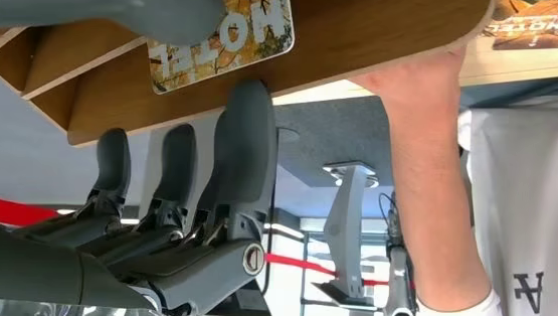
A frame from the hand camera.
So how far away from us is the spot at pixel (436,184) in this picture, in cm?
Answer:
41.6cm
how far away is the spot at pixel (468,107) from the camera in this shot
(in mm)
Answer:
647mm
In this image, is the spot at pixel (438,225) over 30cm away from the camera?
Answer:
yes
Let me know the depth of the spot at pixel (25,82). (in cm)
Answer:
19.8cm
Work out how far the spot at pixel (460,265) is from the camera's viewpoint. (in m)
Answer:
0.466m
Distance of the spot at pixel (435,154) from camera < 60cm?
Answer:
yes
